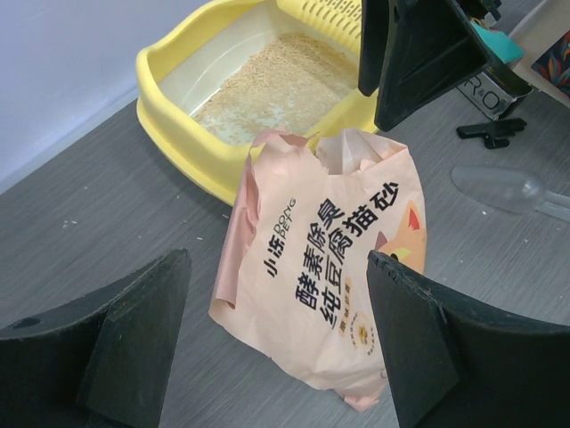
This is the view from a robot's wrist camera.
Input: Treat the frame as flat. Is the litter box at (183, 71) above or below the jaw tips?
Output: In the frame, the litter box at (183, 71) is above the jaw tips.
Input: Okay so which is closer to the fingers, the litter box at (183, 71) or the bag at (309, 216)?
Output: Nearer: the bag
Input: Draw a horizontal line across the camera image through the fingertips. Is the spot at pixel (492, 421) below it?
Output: Yes.
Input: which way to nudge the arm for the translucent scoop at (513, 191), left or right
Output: Right.
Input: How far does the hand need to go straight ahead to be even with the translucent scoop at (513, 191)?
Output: That'd be 9.2 inches.
